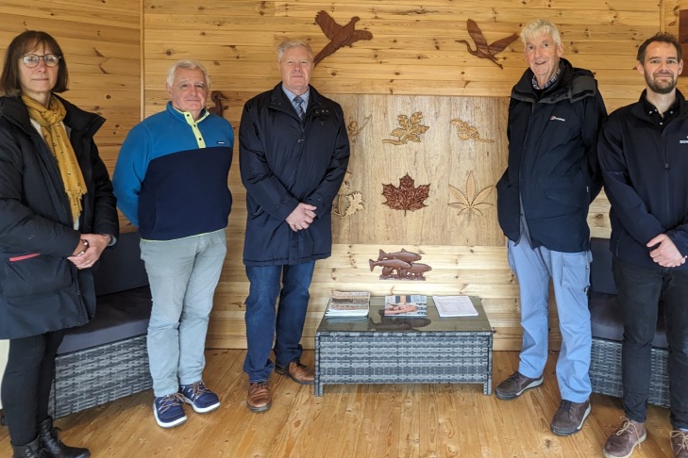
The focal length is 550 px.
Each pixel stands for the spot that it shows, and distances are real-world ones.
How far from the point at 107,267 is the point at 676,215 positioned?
276cm

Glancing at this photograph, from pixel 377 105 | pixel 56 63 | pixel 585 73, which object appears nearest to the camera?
pixel 56 63

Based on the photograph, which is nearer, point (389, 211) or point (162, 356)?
point (162, 356)

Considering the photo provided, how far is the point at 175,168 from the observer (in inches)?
99.7

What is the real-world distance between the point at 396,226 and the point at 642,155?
63.5 inches

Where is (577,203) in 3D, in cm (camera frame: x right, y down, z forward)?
(108, -12, 251)

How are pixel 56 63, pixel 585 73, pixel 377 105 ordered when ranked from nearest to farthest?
pixel 56 63
pixel 585 73
pixel 377 105

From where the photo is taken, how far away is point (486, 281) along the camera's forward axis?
3508 millimetres

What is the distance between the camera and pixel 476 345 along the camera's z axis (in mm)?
2872

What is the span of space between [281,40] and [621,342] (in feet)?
8.52

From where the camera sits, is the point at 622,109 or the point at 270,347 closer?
the point at 622,109

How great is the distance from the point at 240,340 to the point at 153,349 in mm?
974

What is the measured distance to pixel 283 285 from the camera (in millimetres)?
3045

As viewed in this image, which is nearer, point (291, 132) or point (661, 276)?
point (661, 276)

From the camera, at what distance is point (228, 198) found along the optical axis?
275 cm

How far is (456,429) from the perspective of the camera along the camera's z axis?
101 inches

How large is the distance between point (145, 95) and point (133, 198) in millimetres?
1152

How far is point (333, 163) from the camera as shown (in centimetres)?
294

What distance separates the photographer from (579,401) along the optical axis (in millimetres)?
2554

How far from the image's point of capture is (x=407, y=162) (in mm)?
3476

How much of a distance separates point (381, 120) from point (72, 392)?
89.2 inches

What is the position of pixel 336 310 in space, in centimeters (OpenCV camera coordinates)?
(-4, 47, 312)

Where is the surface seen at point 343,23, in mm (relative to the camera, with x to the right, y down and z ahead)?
(-5, -1287, 3413)
